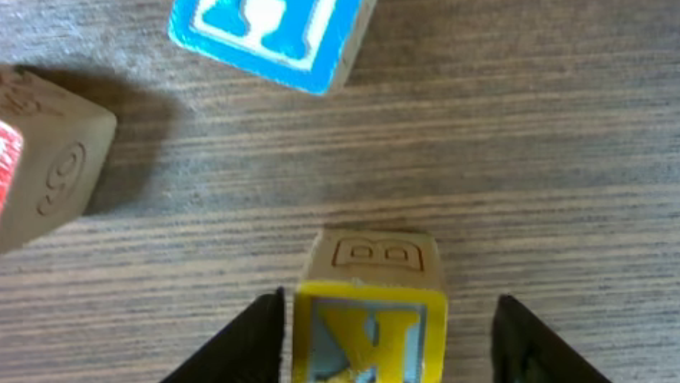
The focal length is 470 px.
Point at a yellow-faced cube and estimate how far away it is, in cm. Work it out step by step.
Location: (363, 319)
Edge pixels: (293, 317), (446, 317)
Size in the image = 446 - 293 = 153 px
True size ≈ 2.9 cm
Distance = focal length × true size / size in the image = 470 × 2.9 / 153 = 8.9 cm
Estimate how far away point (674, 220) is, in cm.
12.0
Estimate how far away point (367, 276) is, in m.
0.09
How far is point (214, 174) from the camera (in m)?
0.12
